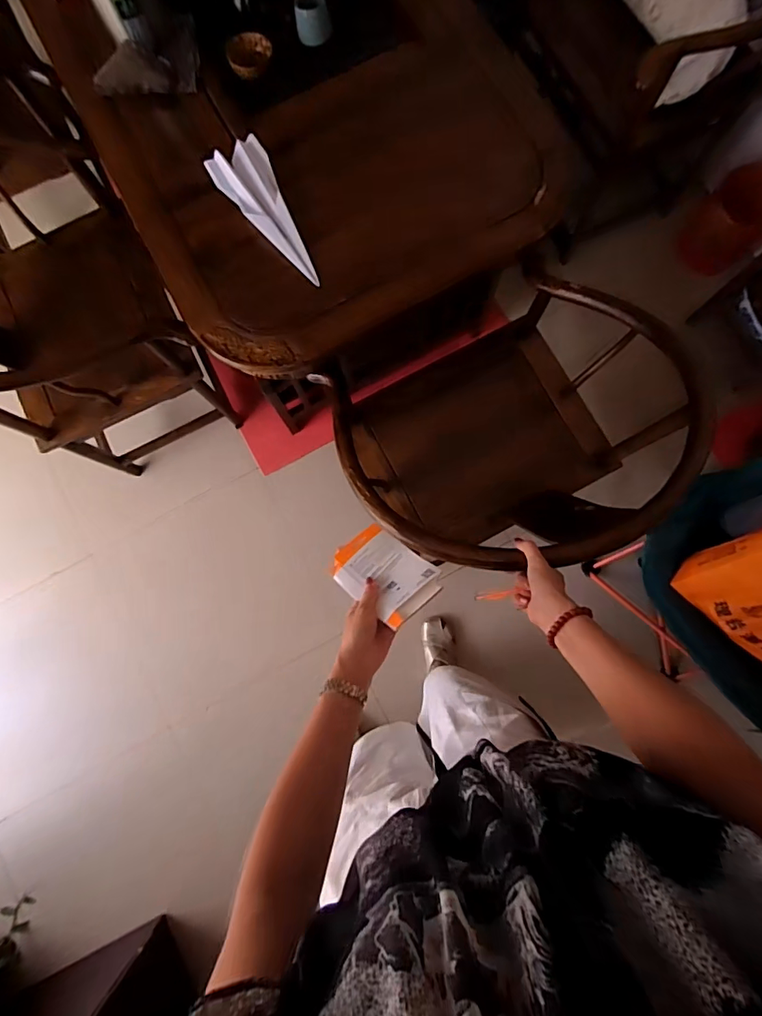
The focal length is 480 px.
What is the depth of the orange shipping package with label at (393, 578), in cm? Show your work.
Edges: (341, 546), (421, 608)
True span ≈ 14.4 cm
Span in pixels = √((421 - 341)² + (608 - 546)²) = 101 px
Depth = focal length · true span / span in pixels = 480 · 14.4 / 101 = 68.4 cm
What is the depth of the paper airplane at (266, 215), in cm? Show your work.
Edges: (245, 139), (320, 286)
True span ≈ 29.9 cm
Span in pixels = √((320 - 245)² + (286 - 139)²) = 165 px
Depth = focal length · true span / span in pixels = 480 · 29.9 / 165 = 87.0 cm
